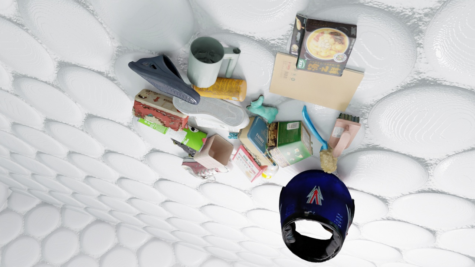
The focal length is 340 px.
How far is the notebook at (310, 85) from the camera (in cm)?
85.1
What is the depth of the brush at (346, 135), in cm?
94.2
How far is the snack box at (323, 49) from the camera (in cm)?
73.1
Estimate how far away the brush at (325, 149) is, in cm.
99.5
